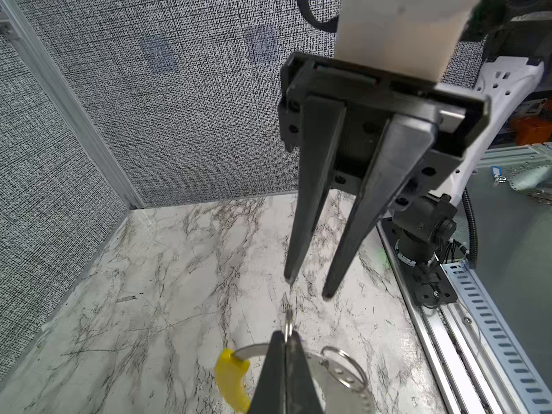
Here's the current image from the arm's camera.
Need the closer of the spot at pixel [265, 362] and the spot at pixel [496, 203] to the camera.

The spot at pixel [265, 362].

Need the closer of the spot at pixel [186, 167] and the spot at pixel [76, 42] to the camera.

The spot at pixel [76, 42].

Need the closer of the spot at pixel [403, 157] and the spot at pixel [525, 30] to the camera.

The spot at pixel [403, 157].

